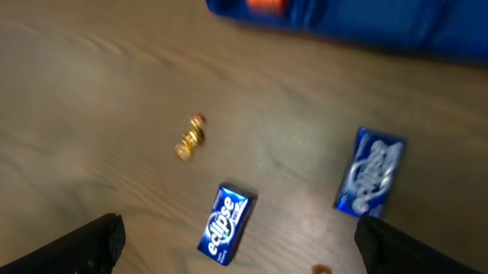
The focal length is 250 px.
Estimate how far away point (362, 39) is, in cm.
22.0
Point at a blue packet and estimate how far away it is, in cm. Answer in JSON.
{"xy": [225, 223], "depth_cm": 24.9}
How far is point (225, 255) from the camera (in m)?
0.248
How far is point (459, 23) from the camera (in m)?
0.190
